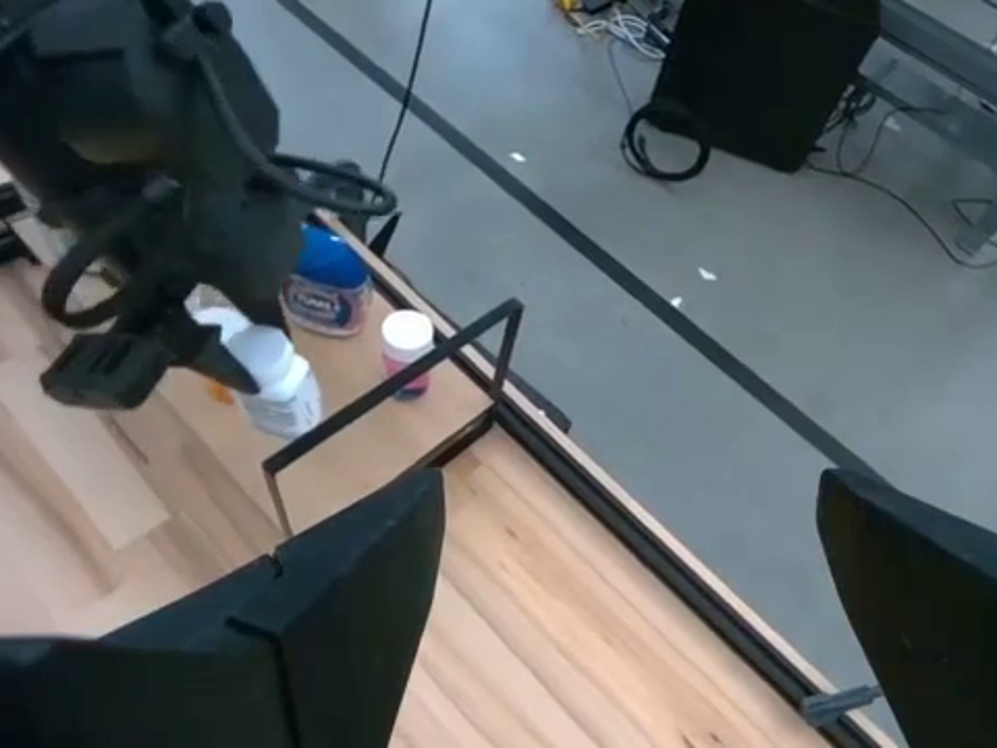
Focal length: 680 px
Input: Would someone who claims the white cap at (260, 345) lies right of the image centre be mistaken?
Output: yes
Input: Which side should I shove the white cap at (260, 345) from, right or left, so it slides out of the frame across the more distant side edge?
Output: left
